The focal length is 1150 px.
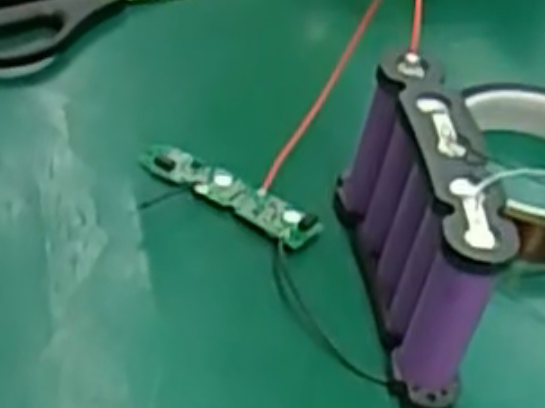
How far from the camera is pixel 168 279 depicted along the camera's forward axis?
0.46m

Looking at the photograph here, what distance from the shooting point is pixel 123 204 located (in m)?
0.47

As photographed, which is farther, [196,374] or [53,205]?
[53,205]

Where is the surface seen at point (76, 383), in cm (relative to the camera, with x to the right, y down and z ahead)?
(-7.0, 6.5, 40.9)

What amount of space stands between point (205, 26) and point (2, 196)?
0.18m

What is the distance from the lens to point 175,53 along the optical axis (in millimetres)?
574

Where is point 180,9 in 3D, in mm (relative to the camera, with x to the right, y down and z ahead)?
(-47, -100, 597)

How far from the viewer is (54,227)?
45.9cm

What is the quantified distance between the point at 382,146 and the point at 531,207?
76mm

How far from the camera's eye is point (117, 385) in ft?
1.35

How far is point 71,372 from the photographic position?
1.353 ft

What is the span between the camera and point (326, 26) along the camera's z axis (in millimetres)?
617

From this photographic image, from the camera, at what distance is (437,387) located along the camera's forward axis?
411 millimetres

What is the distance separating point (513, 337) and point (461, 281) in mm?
93

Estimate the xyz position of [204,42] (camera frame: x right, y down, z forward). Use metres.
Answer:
(-0.035, -0.082, 0.587)

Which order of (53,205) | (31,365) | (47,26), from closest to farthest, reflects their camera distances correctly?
(31,365)
(53,205)
(47,26)

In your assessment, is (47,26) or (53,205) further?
(47,26)

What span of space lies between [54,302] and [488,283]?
0.538ft

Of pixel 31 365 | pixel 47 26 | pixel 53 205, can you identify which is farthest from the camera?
pixel 47 26

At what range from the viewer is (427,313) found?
39.5 centimetres

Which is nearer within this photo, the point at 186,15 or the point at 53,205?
the point at 53,205

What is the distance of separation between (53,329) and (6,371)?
0.03 m

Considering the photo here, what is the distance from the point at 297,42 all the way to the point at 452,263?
0.820 ft
